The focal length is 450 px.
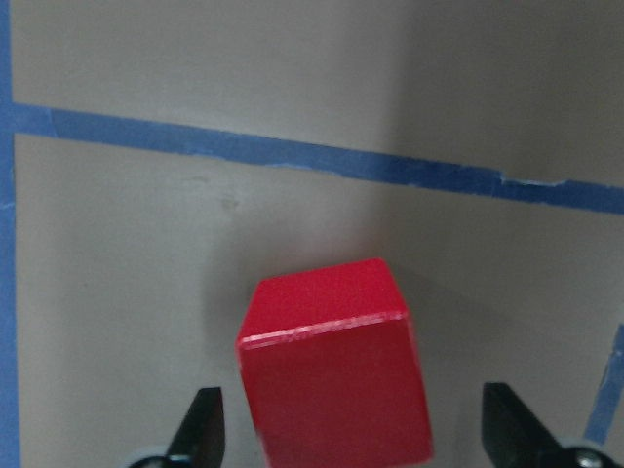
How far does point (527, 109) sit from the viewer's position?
5.99 inches

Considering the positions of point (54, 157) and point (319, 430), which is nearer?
point (319, 430)

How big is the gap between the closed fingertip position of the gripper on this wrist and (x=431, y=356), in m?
0.038

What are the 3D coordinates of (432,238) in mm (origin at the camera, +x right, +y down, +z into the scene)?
(42, 2, 165)

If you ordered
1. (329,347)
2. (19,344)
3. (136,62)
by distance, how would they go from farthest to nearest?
1. (19,344)
2. (136,62)
3. (329,347)

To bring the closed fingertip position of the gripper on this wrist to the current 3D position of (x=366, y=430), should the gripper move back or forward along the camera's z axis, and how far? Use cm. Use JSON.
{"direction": "back", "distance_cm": 3.3}

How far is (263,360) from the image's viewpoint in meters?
0.124

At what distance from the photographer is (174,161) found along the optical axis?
160 millimetres

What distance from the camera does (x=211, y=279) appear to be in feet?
0.562

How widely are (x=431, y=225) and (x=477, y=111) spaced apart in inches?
1.65

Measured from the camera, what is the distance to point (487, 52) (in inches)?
5.83

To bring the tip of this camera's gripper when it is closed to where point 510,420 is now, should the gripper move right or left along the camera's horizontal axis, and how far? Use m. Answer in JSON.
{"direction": "right", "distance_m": 0.042}

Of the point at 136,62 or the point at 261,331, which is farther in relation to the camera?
the point at 136,62

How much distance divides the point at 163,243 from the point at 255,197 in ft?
0.129

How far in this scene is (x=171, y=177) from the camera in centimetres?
16.2

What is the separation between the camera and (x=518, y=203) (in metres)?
0.161

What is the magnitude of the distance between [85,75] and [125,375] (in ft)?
0.380

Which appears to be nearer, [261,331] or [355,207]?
[261,331]

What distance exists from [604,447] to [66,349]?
0.224 metres

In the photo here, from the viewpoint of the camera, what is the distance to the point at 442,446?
7.38 inches

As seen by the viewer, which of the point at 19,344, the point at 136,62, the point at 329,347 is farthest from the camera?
the point at 19,344

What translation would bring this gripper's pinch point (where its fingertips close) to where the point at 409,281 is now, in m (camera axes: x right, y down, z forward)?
(0.023, -0.040, 0.009)

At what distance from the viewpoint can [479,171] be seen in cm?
15.8

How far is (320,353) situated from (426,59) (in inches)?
3.95

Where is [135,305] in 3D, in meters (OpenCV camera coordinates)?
(-0.070, 0.028, 0.175)

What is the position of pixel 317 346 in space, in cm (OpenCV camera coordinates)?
(0.0, 3.1, 12.3)

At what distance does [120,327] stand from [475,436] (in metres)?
0.150
